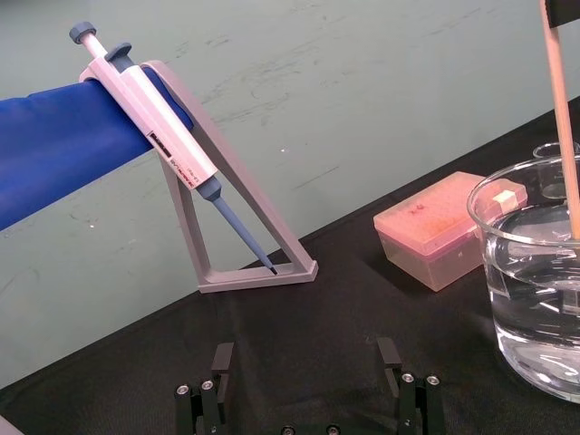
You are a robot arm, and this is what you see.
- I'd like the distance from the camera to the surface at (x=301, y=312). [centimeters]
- ~35.8 cm.
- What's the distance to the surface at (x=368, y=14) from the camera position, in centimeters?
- ~65.3 cm.
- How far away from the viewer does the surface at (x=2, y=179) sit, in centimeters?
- ~23.2 cm.
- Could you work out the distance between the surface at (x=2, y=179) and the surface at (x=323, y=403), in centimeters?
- ~27.0 cm.
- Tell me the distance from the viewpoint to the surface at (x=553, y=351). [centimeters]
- ~19.8 cm.
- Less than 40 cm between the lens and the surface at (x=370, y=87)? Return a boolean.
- False
